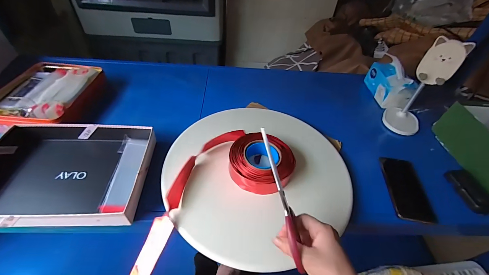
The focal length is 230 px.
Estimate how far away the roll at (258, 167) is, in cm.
49.3
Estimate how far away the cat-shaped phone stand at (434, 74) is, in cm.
63.3
